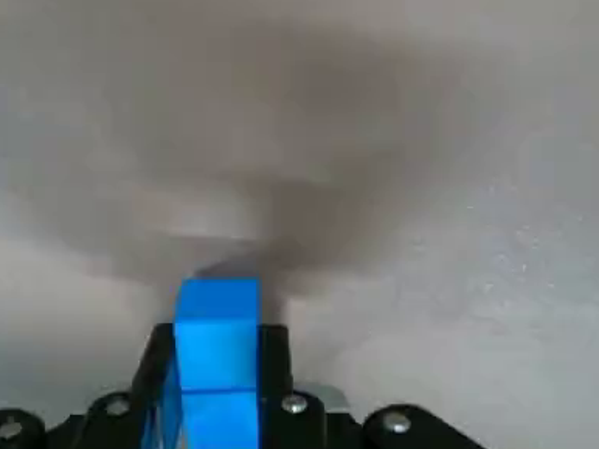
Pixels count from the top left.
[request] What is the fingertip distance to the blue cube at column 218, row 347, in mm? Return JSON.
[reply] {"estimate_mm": 20}
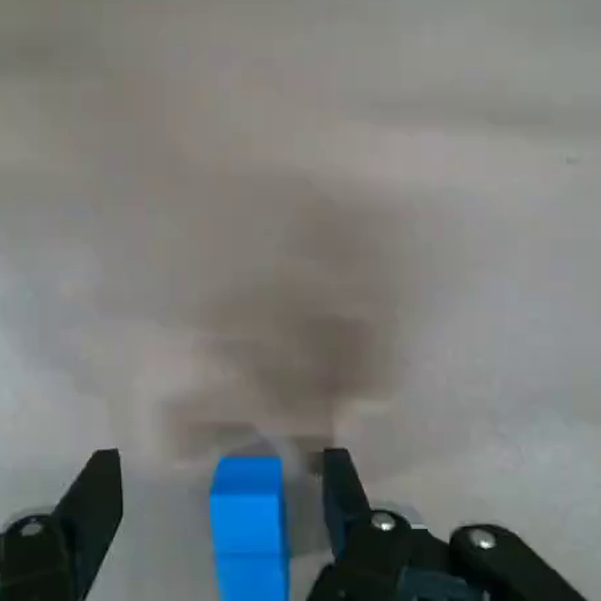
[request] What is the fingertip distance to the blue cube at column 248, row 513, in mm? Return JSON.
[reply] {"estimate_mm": 21}
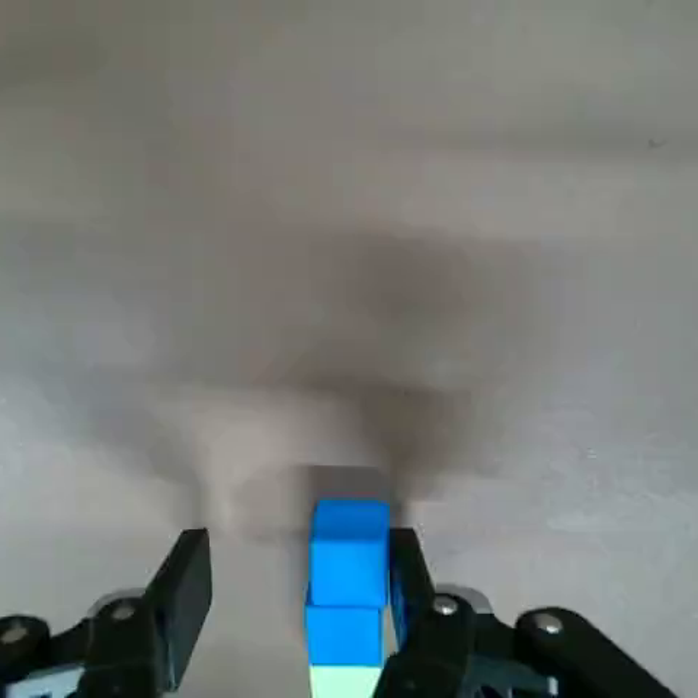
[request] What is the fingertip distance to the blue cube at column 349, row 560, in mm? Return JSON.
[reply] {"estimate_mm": 24}
